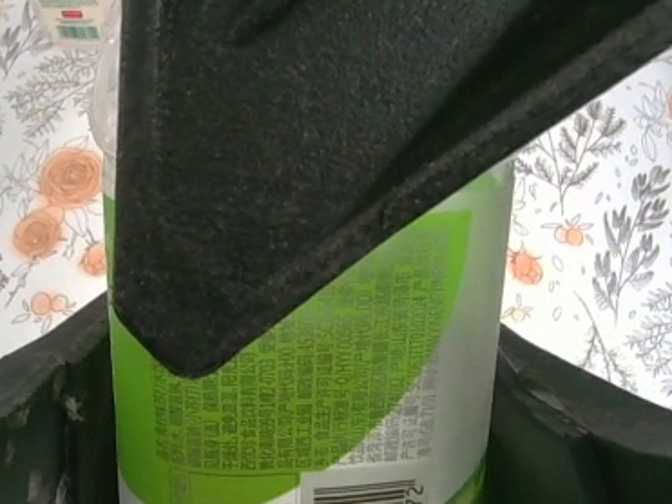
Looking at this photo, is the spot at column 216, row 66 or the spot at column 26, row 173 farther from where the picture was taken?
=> The more distant is the spot at column 26, row 173.
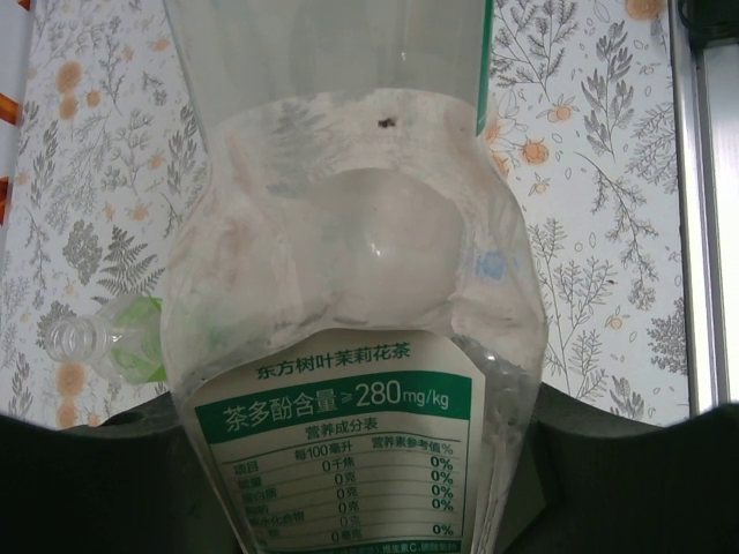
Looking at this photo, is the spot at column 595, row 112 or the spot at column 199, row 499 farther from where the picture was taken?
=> The more distant is the spot at column 595, row 112.
